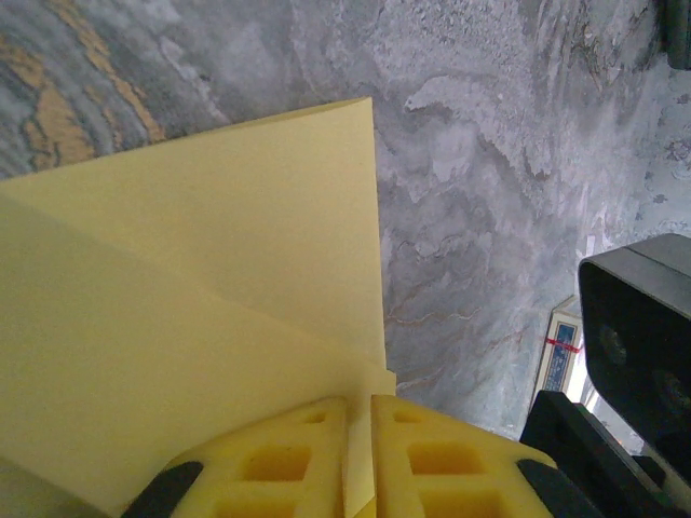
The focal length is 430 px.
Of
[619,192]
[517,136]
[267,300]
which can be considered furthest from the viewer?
[619,192]

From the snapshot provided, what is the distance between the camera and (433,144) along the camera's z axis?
0.346ft

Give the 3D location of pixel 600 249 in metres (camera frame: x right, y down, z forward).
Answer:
(0.202, -0.008, 0.340)

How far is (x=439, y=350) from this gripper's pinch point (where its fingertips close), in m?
0.052

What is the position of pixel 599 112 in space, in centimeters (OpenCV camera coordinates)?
(13.8, -8.1, 23.2)

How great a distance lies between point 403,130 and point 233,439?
0.232 ft

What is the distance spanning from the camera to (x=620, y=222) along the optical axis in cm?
38.5

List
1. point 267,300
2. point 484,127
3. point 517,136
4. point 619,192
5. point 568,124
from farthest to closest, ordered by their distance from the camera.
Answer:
point 619,192, point 568,124, point 517,136, point 484,127, point 267,300

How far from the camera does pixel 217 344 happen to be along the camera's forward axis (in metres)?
0.065

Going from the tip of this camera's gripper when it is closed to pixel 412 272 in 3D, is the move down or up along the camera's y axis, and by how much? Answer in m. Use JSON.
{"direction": "up", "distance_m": 0.032}

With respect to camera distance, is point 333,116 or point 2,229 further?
point 333,116

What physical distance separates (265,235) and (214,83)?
0.023 metres

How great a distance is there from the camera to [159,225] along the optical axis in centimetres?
5.4

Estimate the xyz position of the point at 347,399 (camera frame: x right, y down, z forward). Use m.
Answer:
(-0.001, 0.031, 0.094)

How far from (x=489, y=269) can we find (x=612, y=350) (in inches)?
2.27

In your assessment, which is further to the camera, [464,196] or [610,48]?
[610,48]

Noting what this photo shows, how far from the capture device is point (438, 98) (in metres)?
0.103

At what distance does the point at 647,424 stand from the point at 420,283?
0.204 feet

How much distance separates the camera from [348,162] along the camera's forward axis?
80 mm

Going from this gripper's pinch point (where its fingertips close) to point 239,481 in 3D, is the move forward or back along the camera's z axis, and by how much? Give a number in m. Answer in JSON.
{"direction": "back", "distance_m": 0.034}

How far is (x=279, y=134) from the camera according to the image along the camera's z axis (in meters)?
0.066

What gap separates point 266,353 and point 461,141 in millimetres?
79

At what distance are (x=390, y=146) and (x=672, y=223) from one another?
1.899 feet

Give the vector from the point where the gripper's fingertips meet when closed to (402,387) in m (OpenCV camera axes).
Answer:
(0.014, 0.002, 0.029)

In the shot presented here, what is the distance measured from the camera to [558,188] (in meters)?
0.203

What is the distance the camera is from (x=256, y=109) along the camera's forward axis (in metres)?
0.064

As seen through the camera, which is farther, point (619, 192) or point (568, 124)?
point (619, 192)
